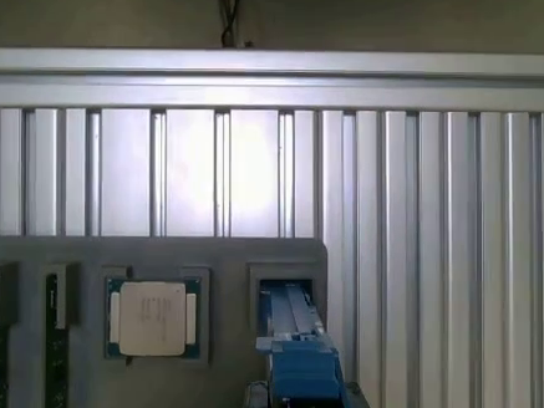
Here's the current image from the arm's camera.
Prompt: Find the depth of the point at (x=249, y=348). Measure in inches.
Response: 11.5 in

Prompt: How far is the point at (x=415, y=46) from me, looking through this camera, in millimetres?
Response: 1165 mm

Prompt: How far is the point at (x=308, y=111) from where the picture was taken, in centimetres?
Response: 30.7 cm

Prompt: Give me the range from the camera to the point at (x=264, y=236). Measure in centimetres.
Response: 30.3 cm

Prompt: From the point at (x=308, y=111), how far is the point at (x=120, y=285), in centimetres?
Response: 15.4 cm

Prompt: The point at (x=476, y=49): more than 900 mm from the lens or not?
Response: Yes

